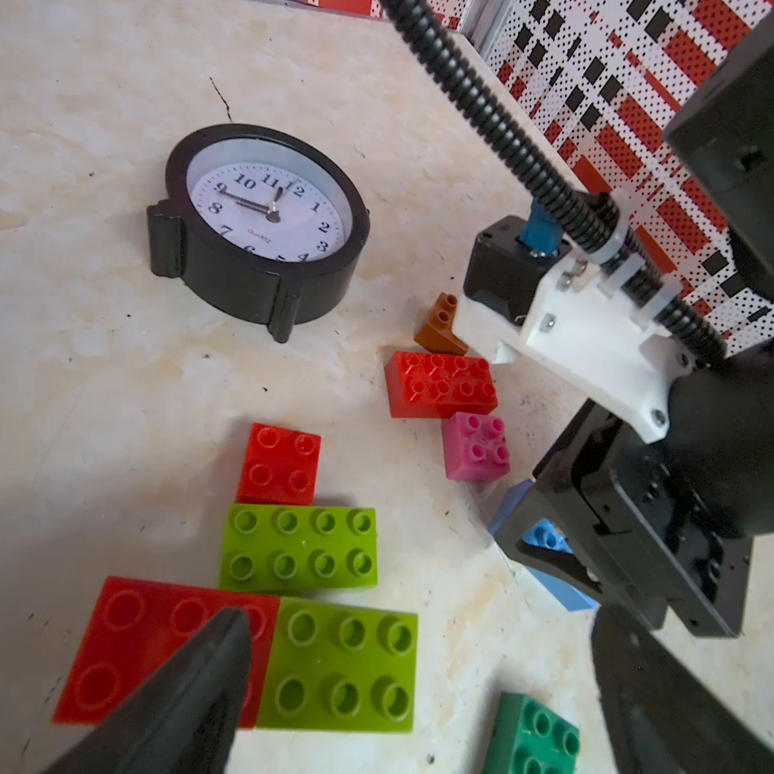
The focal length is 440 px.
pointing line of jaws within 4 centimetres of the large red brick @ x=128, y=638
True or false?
False.
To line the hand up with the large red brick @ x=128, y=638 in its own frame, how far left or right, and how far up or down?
Left 78 millimetres / down 22 millimetres.
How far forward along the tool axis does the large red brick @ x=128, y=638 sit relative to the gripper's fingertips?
~13 millimetres.
